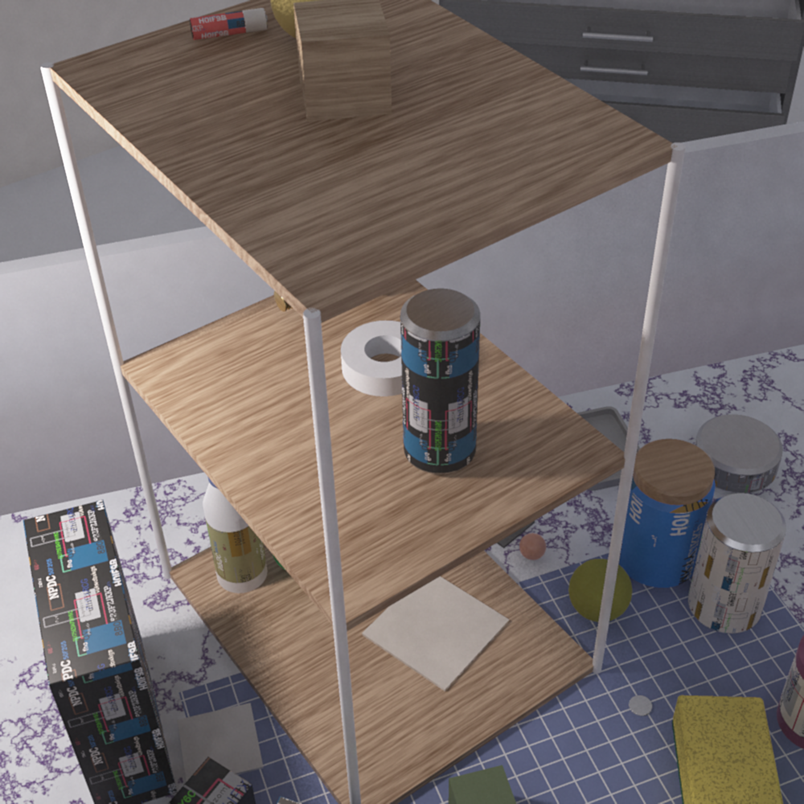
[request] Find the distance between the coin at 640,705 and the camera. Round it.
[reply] approximately 105 centimeters
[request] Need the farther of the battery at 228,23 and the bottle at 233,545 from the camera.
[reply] the bottle
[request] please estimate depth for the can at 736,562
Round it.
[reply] approximately 103 centimeters
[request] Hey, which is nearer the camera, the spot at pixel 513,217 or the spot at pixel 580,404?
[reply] the spot at pixel 513,217
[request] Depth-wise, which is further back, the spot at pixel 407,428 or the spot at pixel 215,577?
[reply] the spot at pixel 215,577
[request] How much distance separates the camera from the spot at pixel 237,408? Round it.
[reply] approximately 94 centimeters
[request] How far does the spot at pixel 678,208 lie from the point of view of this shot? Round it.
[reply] approximately 138 centimeters
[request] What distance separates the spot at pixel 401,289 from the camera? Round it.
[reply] approximately 104 centimeters
